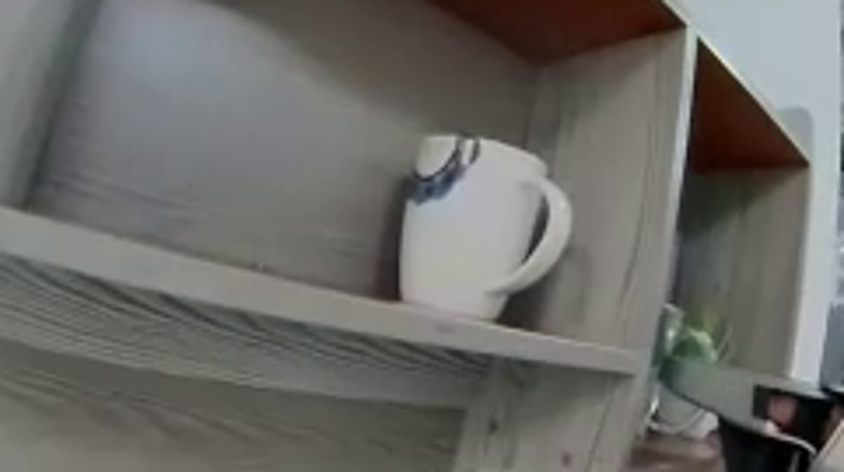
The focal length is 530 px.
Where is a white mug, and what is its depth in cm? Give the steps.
Location: (474, 197)
Opposite edges: (404, 210), (564, 250)
Size in pixels = sqrt((564 - 404)**2 + (250 - 210)**2) = 165 px
Real size ~ 8.8 cm
Depth = focal length * real size / size in pixels = 530 * 8.8 / 165 = 28.3 cm
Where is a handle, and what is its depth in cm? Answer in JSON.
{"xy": [544, 260], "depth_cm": 26.5}
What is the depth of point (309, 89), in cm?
29.6
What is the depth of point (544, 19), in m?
0.331
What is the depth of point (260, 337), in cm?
26.3
